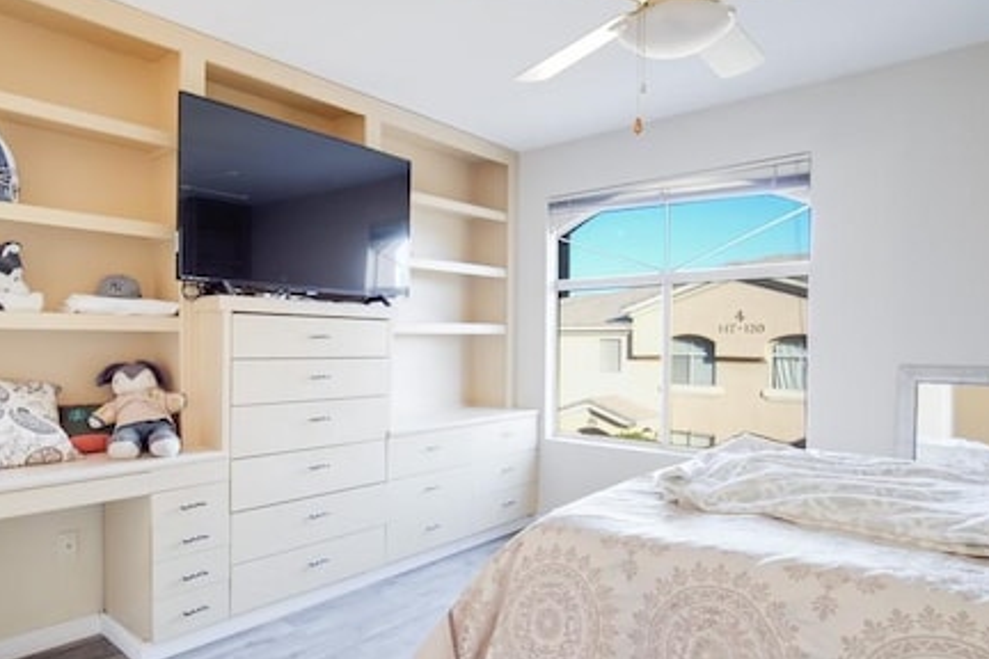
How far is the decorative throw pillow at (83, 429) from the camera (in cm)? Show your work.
Edges: (63, 429), (109, 430)
Physical size ≈ 18.3 cm
Size in the image = √((109 - 63)² + (430 - 429)²) = 46 px
Focal length ≈ 650 px
Depth = focal length × physical size / size in the image = 650 × 18.3 / 46 = 258.6 cm
